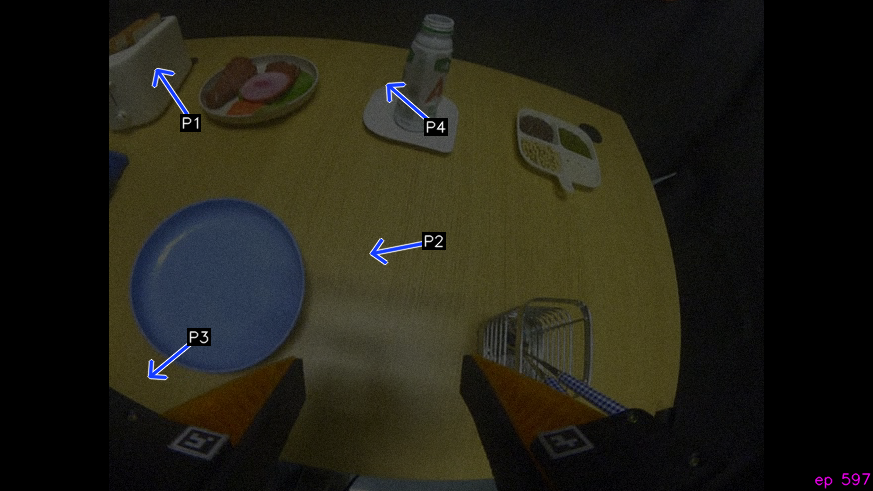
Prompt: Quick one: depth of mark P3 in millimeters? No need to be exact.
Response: About 213 mm

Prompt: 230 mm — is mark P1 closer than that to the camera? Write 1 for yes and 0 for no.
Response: 0

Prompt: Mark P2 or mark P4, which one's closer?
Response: Mark P2

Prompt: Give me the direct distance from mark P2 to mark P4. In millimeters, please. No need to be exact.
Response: About 366 mm

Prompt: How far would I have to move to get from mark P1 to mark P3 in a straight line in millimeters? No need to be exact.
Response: About 526 mm

